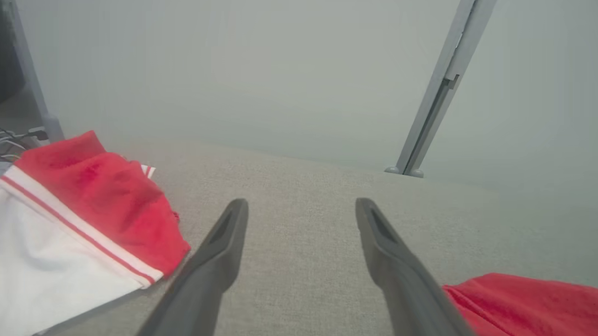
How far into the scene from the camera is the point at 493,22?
1.902 feet

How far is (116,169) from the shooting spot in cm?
24.0

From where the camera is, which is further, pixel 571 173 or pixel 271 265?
pixel 571 173

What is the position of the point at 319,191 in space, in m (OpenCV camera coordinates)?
(0.029, 0.031, 0.362)

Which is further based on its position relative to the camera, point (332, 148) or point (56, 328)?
point (332, 148)

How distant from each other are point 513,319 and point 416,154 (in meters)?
0.611

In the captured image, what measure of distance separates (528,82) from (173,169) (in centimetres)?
79.1

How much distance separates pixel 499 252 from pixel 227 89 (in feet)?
2.039

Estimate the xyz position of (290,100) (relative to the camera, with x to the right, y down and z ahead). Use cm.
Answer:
(-2.1, -16.4, 67.8)

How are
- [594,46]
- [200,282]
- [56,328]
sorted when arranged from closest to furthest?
[200,282] < [56,328] < [594,46]

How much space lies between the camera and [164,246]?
23.1cm

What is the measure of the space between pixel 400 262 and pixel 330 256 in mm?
197

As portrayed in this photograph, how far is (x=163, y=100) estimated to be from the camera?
0.690m

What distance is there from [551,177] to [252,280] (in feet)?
3.079

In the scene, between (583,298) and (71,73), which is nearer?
(583,298)

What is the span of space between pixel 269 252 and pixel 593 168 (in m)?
0.995

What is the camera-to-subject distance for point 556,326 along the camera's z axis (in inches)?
6.71

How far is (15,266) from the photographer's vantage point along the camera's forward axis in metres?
0.196

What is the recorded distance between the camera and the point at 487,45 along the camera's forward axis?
0.602m

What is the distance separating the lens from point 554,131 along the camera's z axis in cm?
68.1

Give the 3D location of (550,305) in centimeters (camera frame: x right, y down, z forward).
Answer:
(18.9, 10.3, 18.5)

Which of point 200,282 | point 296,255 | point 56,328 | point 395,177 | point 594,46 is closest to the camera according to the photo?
point 200,282

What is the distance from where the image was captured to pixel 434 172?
76.8cm
